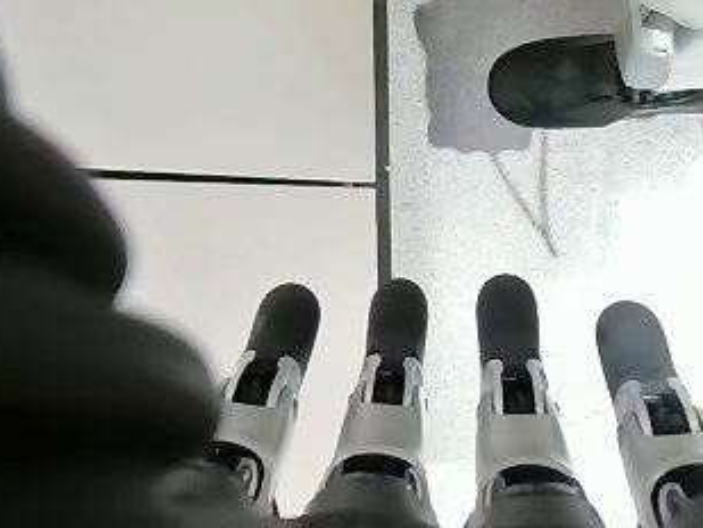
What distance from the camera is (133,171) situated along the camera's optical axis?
260 millimetres

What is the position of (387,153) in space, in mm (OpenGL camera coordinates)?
(27, 81, -501)

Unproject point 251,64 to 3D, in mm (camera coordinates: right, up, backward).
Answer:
(-48, 95, -335)

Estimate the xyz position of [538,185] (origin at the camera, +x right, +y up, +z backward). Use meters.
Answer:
(0.145, 0.062, -0.522)

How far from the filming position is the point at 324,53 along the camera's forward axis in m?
0.410

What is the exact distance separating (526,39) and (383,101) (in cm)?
12.7

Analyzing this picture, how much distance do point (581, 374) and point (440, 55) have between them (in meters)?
0.274

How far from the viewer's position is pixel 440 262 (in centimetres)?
54.1

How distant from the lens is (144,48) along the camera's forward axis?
10.52 inches

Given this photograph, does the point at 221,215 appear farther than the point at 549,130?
No

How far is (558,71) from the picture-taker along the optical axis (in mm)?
487

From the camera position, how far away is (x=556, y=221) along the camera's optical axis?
51.9cm

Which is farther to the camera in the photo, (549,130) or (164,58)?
(549,130)

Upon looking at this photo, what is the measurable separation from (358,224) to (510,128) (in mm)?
162

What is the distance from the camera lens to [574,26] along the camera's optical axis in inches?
20.14

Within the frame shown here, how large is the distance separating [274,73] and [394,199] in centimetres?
21.2

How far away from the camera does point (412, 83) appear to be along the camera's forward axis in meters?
0.545

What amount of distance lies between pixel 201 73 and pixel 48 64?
0.271 ft

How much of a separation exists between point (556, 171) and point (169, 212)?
33.7 centimetres

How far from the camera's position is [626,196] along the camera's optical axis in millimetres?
505

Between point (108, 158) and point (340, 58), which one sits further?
point (340, 58)
